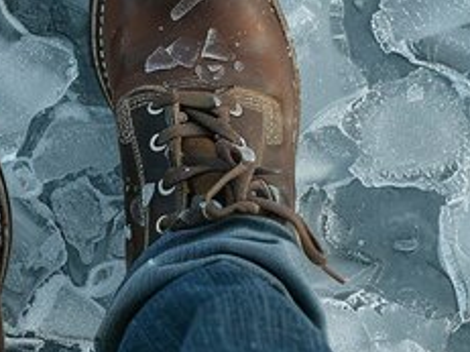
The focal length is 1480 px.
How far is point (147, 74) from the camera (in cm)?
82.5
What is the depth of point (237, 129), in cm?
81.2
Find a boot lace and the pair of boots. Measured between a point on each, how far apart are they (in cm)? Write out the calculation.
Boot lace: at (224, 171), depth ~ 79.2 cm
Pair of boots: at (165, 123), depth ~ 81.1 cm
Offset in the image plane ~ 4.1 cm
Depth offset = 81.1 - 79.2 = 1.9 cm
Total distance = sqrt(offset in the image plane**2 + depth offset**2) = sqrt(4.1**2 + 1.9**2) = 4.5 cm
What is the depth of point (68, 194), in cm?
84.9
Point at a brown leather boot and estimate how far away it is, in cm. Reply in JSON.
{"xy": [194, 74], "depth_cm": 82.8}
